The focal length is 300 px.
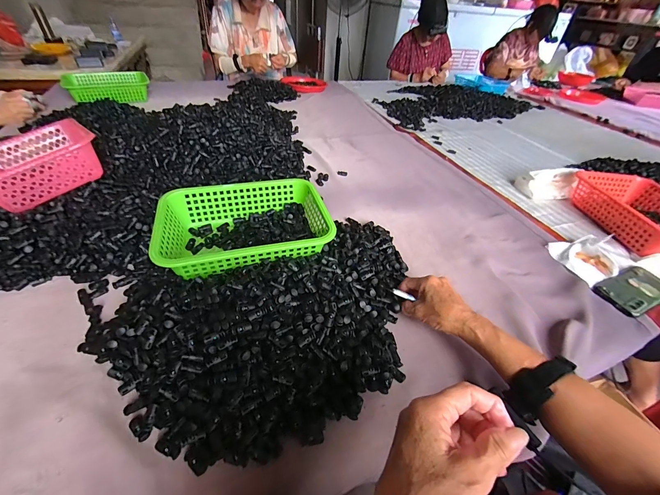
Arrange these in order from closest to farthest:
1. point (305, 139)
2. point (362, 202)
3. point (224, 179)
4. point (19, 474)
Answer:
point (19, 474)
point (224, 179)
point (362, 202)
point (305, 139)

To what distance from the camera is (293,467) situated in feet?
1.09

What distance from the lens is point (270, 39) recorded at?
1750mm

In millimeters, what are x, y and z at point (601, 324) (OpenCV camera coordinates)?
(466, 133, 512)

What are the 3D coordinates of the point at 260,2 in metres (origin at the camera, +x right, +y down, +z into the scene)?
(-0.376, -1.316, 1.603)

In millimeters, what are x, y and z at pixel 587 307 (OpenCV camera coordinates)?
(461, 107, 534)

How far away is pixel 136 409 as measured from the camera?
360 mm

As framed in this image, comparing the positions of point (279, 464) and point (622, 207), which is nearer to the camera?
point (279, 464)

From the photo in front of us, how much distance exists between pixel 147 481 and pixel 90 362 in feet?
0.58

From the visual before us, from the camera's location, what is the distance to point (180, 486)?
309 mm

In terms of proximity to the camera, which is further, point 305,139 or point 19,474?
point 305,139

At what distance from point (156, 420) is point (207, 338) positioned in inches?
3.98

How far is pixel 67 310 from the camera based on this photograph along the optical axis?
455mm

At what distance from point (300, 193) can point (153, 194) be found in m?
0.30

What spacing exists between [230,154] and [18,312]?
1.538 feet

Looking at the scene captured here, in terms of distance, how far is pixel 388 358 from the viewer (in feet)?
1.38

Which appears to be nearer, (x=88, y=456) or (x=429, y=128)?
(x=88, y=456)

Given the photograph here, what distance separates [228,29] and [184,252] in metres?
1.67

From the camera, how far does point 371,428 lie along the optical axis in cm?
36.6

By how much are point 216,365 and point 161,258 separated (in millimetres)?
199

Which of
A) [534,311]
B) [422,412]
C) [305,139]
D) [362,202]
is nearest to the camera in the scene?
[422,412]

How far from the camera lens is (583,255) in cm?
65.4

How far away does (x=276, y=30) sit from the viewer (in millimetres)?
1737
